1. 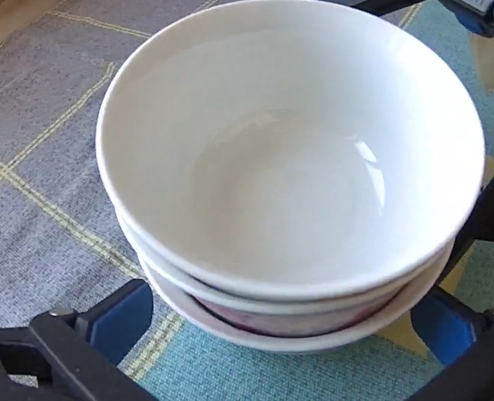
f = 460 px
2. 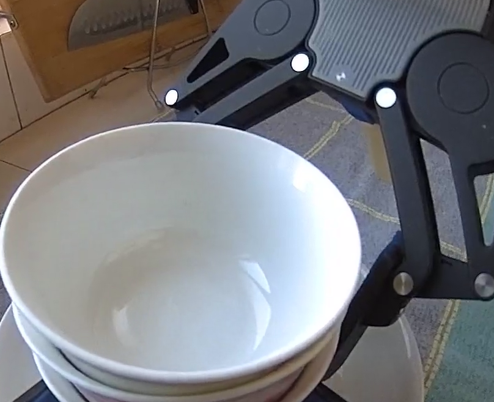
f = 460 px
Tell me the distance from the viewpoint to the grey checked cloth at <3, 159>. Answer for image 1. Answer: 25.9 centimeters
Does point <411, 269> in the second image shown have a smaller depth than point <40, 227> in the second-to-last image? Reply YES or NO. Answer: YES
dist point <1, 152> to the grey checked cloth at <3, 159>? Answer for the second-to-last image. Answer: 0.9 centimeters
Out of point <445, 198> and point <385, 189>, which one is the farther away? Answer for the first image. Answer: point <385, 189>
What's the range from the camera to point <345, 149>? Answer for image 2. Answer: 40.2 centimeters
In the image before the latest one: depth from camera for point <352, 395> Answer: 15.3 centimeters
